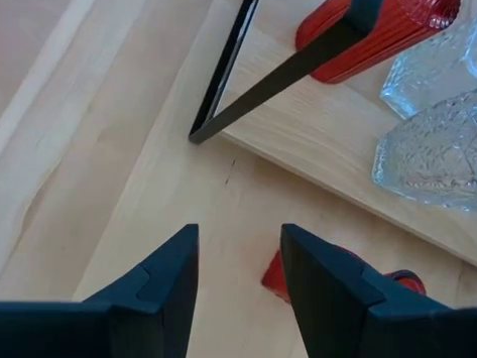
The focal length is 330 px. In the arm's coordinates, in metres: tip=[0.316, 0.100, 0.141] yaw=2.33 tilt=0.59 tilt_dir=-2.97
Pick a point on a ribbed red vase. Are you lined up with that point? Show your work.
Ribbed red vase: pixel (418, 15)
Spot straight below the gripper: (154, 230)
Offset right in the image ≈ 0.117 m
Offset up in the image ≈ 0.118 m
Image right, in the arm's axes = (cos(yaw), sin(yaw)) = (cos(2.33), sin(2.33)) = (-0.688, 0.725)
Image up, in the arm's axes = (-sin(yaw), cos(yaw)) = (-0.725, -0.688)
Move = offset right × image right + offset up × image up = 0.117 × (-0.688, 0.725) + 0.118 × (-0.725, -0.688) = (-0.166, 0.004) m
Target = tip + move = (0.316, 0.100) + (-0.166, 0.004) = (0.150, 0.104) m
Distance to move = √((-0.166)² + 0.004²) = 0.166 m
Lined up (within 0.02 m)? 0.166 ≥ 0.02, so no
